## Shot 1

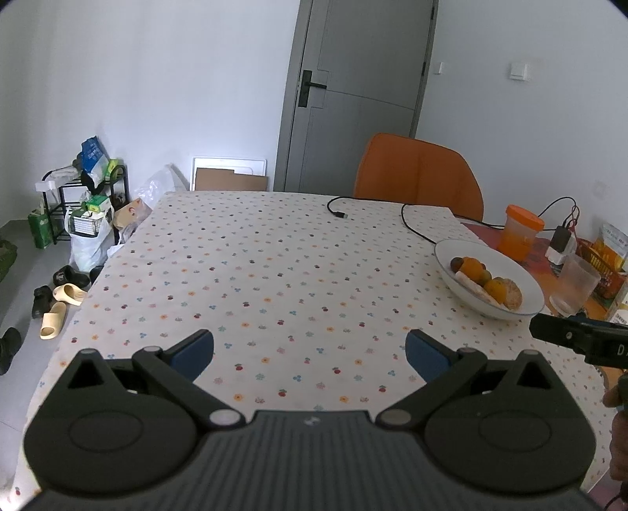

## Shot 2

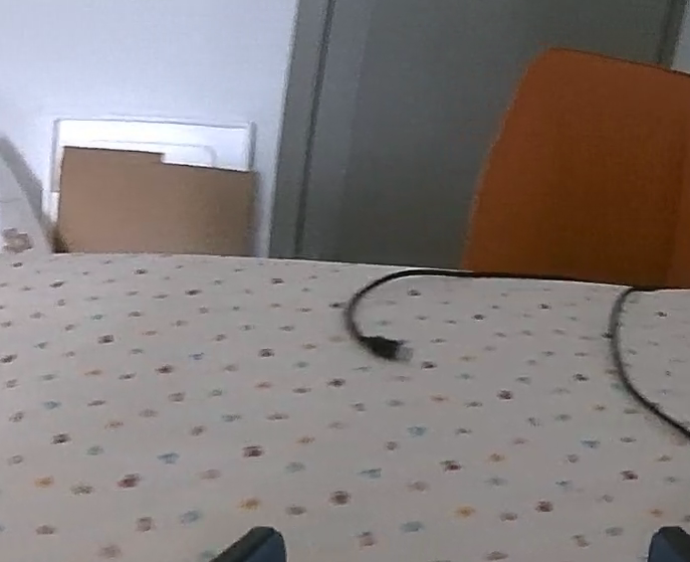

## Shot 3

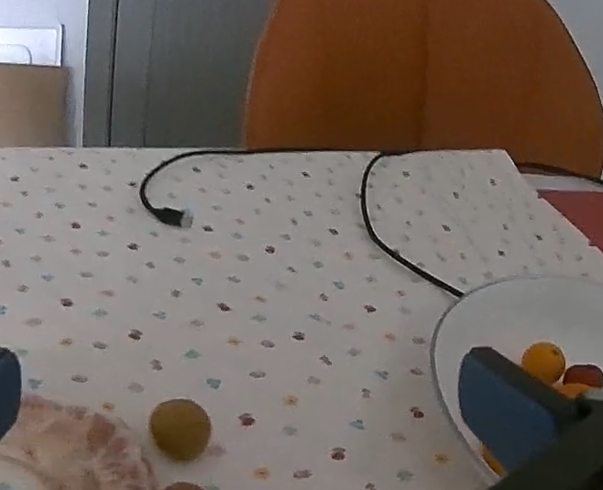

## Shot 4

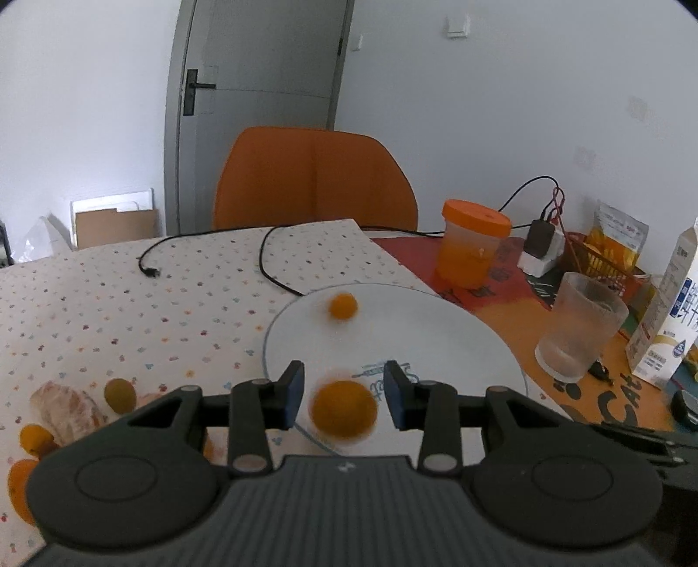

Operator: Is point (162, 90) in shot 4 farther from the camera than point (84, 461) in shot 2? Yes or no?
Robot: Yes.
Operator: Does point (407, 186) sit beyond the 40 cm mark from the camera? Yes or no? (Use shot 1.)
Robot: Yes.
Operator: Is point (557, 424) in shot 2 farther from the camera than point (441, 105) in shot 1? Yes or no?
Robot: No.
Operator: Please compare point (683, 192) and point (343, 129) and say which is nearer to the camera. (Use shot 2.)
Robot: point (683, 192)
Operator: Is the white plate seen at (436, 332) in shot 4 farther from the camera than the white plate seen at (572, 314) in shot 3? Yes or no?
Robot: No.
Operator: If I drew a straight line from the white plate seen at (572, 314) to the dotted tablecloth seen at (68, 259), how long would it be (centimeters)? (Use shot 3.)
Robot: 30.8
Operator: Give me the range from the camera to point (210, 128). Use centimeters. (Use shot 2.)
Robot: 163.4
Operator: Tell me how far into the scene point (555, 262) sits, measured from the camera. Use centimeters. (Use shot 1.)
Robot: 59.2
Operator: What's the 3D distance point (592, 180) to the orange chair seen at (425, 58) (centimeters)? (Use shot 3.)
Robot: 26.2
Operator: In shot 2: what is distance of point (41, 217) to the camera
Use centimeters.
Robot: 162.5
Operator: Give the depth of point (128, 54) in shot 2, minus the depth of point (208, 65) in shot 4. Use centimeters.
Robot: 41.4
